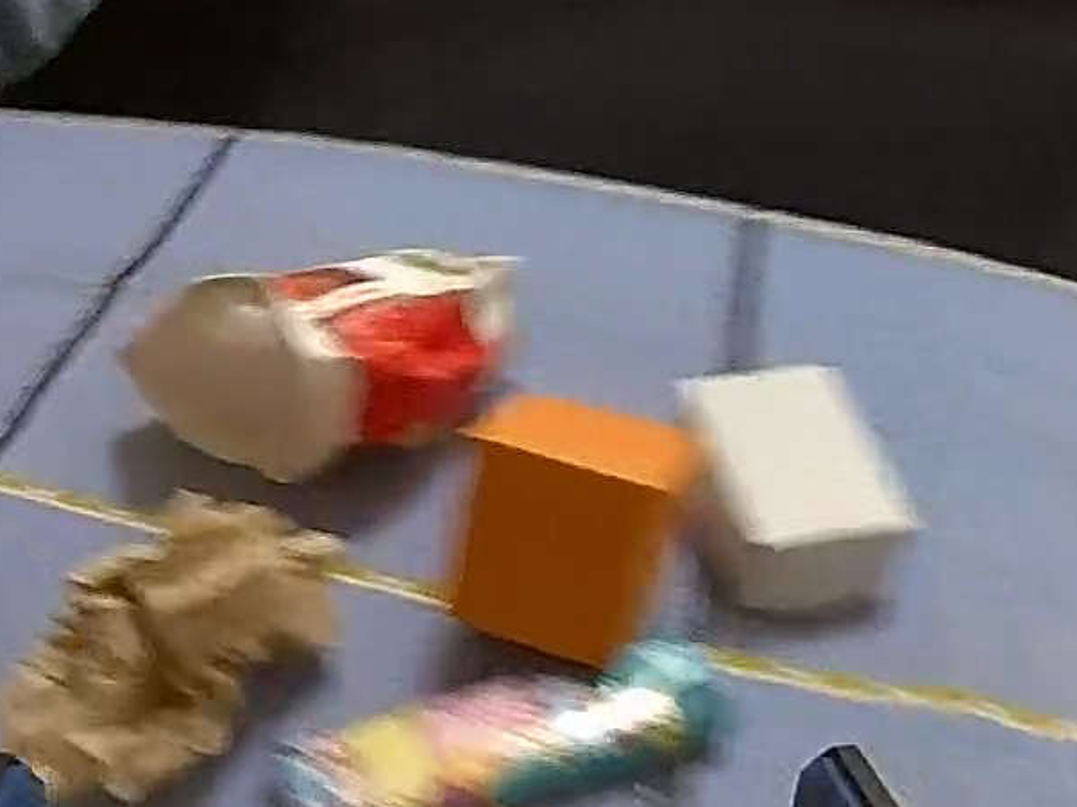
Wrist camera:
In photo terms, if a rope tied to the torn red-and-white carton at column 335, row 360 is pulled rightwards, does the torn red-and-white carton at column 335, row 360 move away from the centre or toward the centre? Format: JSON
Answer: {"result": "toward the centre"}
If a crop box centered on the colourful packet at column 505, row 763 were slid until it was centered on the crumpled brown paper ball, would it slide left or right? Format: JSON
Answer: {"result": "left"}
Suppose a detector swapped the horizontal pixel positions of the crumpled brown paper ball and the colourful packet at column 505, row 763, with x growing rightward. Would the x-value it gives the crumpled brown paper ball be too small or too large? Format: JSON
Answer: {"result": "too large"}
